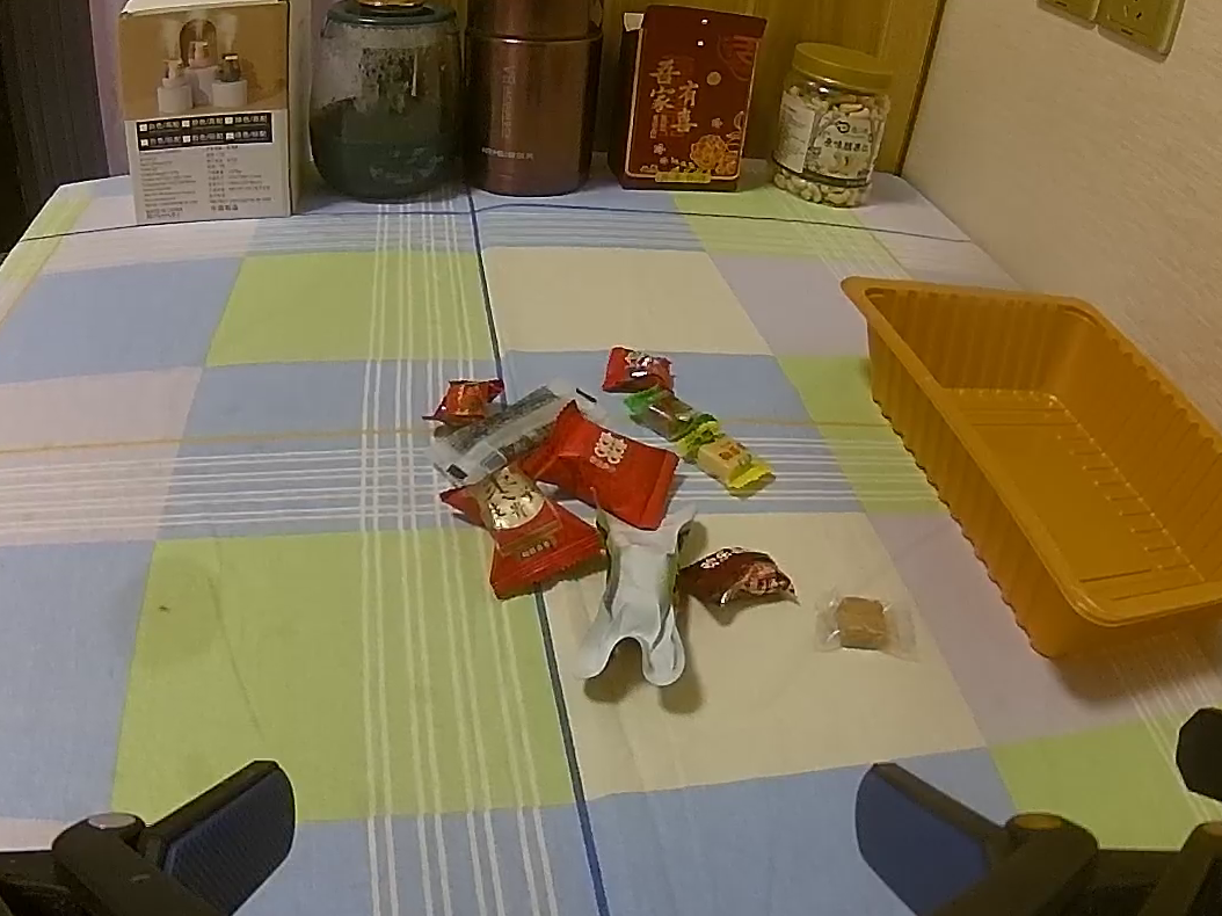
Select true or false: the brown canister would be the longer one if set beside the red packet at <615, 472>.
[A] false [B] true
B

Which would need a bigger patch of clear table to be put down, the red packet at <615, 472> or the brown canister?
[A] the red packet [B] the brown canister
B

